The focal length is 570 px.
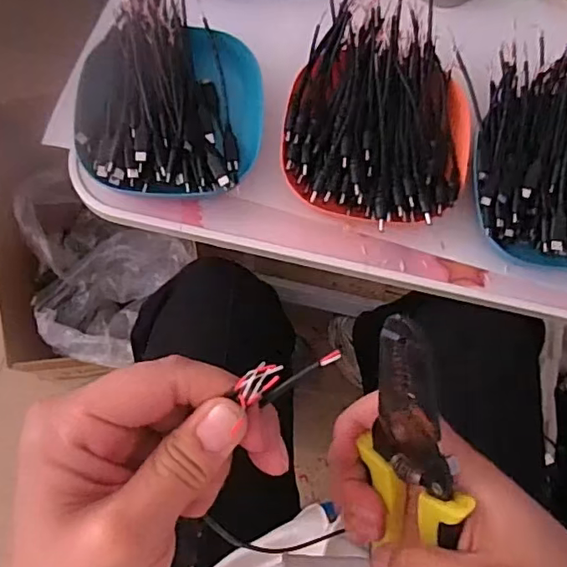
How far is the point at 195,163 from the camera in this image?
0.423m

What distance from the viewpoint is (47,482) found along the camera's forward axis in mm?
170

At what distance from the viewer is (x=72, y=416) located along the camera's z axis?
0.176m

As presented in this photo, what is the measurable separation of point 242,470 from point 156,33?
33.9 cm

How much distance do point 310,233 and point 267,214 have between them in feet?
0.124

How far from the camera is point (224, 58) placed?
0.463m

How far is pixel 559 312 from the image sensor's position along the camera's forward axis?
43.7 cm

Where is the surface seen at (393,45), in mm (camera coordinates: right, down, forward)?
(83, -176, 450)

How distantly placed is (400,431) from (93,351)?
1.769ft

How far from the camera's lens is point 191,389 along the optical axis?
0.188 meters

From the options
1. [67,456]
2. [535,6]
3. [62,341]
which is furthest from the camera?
[62,341]

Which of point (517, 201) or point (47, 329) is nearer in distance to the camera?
point (517, 201)

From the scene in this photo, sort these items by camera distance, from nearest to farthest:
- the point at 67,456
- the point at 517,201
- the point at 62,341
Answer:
the point at 67,456
the point at 517,201
the point at 62,341

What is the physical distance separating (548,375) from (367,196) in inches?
19.52

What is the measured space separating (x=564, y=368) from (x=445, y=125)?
2.031ft

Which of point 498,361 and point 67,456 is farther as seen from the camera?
point 498,361

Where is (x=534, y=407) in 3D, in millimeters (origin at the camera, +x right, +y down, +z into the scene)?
(226, 113, 503)

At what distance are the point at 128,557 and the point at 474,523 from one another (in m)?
0.133

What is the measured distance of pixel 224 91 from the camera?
0.465m

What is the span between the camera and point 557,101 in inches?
17.43

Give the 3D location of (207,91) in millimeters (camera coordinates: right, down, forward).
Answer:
(-60, -148, 464)

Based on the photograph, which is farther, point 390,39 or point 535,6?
point 535,6

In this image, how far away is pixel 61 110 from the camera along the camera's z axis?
467mm
